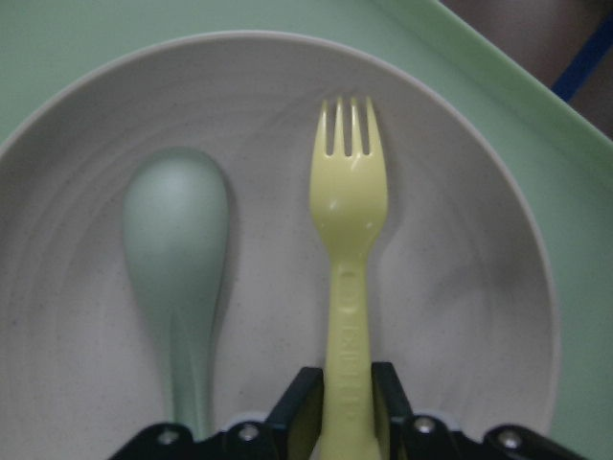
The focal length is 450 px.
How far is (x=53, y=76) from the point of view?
0.544ft

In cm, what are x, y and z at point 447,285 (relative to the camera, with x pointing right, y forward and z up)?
(5.3, 16.8, -2.0)

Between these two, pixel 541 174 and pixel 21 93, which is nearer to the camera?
pixel 21 93

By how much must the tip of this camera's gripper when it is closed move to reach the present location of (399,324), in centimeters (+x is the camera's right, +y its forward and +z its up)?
(2.2, 0.7, 2.3)

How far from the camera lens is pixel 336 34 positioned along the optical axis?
18.1 centimetres

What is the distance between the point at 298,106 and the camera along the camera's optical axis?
0.544 ft

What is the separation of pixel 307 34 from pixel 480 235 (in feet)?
0.342

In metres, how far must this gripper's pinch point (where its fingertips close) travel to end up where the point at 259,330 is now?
0.037

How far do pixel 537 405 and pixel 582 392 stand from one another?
0.045 meters

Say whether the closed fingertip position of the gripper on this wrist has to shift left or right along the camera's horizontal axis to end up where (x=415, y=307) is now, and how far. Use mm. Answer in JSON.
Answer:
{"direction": "right", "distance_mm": 28}

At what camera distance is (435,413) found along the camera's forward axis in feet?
0.529

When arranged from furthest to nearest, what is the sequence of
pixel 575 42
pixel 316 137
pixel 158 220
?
pixel 575 42
pixel 316 137
pixel 158 220

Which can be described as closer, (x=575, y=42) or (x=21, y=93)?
(x=21, y=93)

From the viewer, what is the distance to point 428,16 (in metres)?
0.177

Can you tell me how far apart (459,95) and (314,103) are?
6.4cm

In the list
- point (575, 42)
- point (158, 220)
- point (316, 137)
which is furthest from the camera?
point (575, 42)

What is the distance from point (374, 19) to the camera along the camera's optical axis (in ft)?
0.601

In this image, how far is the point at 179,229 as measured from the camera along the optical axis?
14.7cm

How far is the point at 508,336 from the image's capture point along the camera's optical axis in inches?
6.22

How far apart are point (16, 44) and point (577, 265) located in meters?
0.236

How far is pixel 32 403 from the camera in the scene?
0.490 feet

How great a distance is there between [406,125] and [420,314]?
0.071m

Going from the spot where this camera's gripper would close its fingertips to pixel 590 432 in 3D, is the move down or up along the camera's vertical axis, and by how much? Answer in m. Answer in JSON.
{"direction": "down", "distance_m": 0.022}

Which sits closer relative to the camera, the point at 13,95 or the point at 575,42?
the point at 13,95

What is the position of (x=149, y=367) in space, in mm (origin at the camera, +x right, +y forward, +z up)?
(-56, 157, -48)

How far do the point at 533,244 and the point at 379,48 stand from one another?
0.321 ft

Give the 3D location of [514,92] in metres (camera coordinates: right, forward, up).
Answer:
(0.084, 0.180, 0.056)
